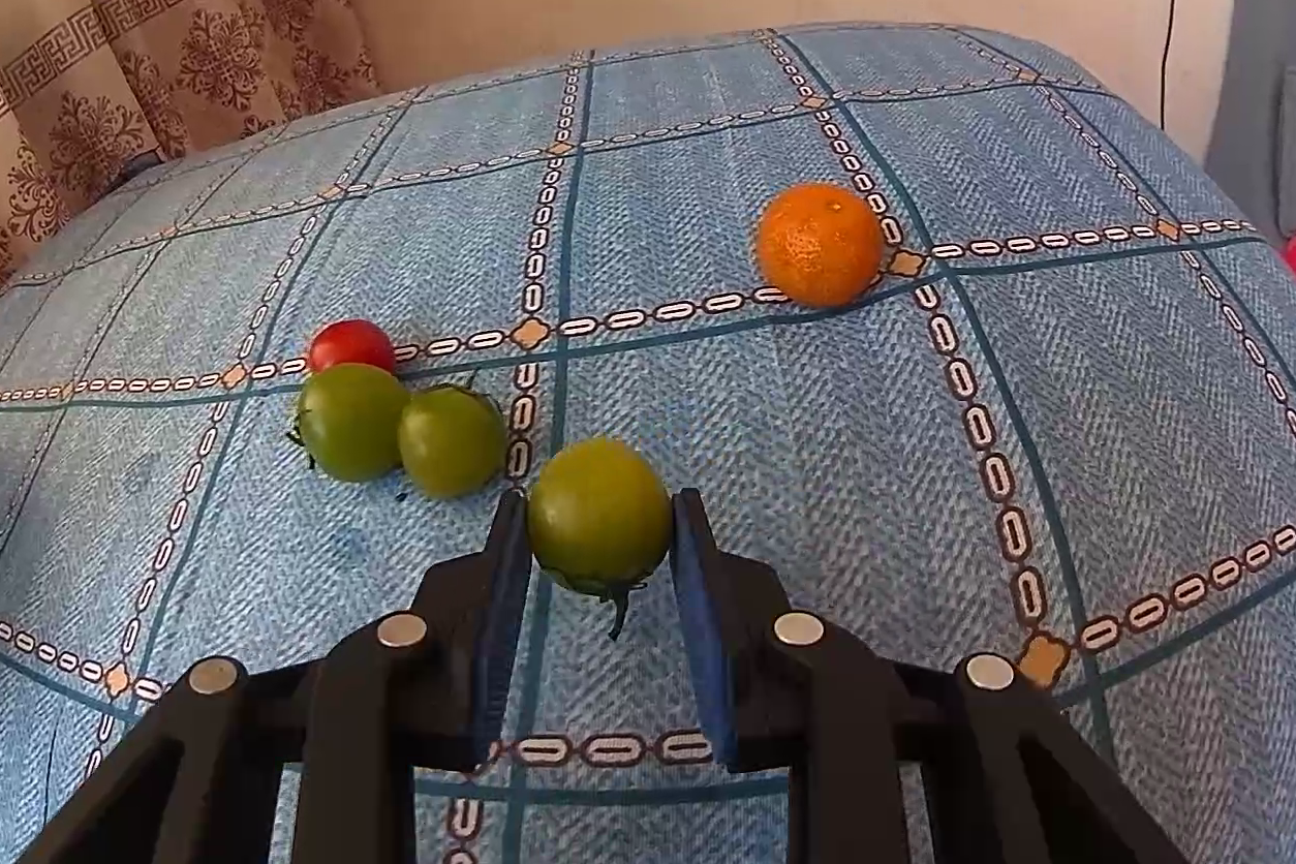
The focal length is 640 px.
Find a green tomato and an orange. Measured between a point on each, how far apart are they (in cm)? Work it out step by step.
Green tomato: at (453, 437), depth ≈ 15.8 cm
Orange: at (814, 236), depth ≈ 17.3 cm
Gap in the image plane ≈ 11.2 cm
Depth gap = 17.3 - 15.8 = 1.5 cm
Straight-line distance = √(gap in the image plane² + depth gap²) = √(11.2² + 1.5²) = 11.3 cm
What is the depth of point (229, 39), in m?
0.605
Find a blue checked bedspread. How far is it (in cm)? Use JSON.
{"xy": [1090, 446], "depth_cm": 12.9}
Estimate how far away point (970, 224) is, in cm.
19.2
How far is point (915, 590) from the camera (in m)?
0.123
